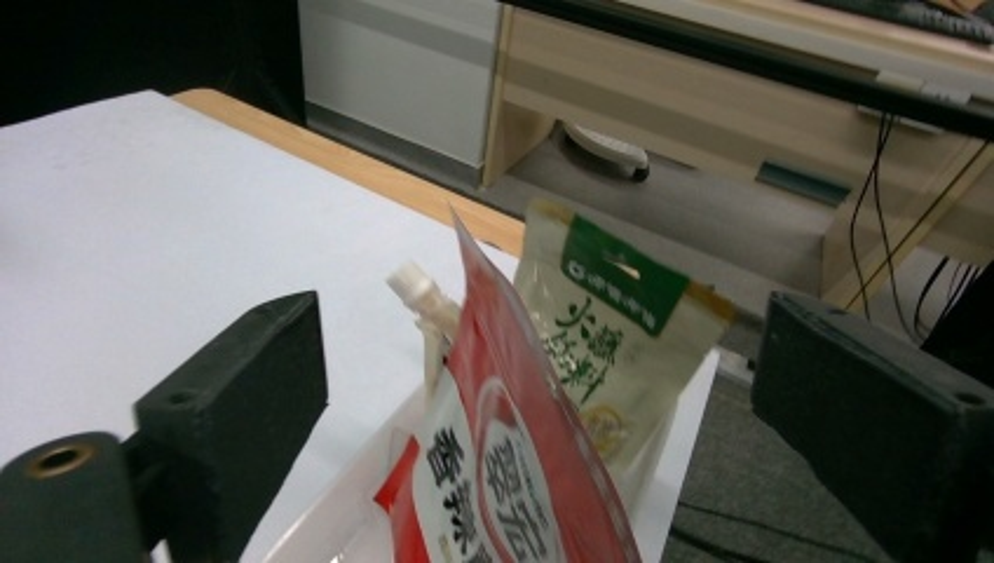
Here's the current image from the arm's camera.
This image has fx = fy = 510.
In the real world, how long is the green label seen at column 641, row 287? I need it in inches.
2.8
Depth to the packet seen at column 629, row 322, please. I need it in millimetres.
299
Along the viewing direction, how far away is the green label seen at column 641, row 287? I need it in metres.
0.281
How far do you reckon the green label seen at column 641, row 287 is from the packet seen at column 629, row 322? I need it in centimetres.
2.8
